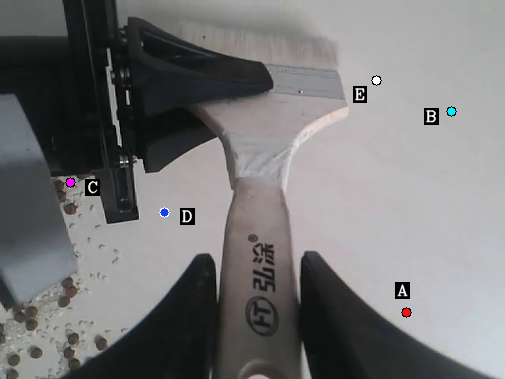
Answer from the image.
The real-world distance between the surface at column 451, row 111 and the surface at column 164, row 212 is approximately 216 mm.
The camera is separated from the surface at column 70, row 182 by 287 mm.
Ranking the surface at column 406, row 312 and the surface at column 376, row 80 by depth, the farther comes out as the surface at column 376, row 80.
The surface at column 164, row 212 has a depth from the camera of 285 mm.
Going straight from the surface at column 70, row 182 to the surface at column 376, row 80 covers 232 mm.
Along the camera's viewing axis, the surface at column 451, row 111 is 274 mm out.
